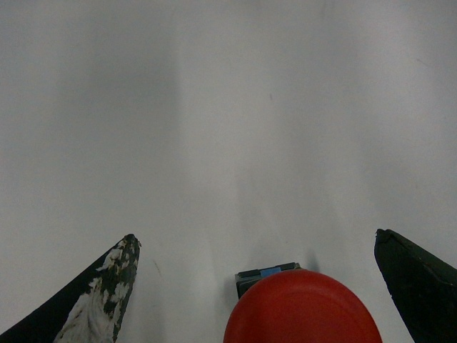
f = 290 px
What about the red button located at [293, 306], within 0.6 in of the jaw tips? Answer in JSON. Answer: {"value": false}
